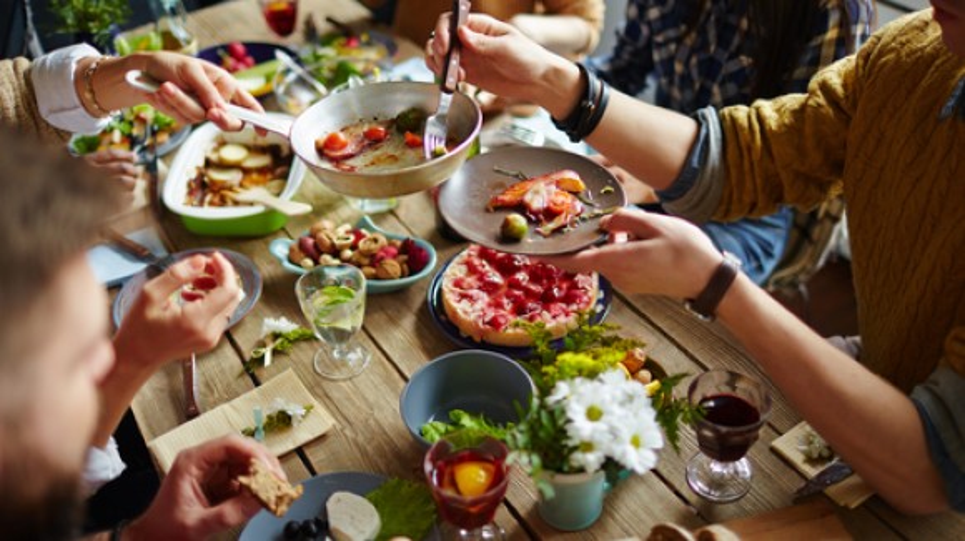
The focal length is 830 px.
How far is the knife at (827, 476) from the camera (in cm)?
124.4
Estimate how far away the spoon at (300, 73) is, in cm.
222.5
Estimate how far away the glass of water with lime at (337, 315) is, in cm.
152.1
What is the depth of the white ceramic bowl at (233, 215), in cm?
186.0
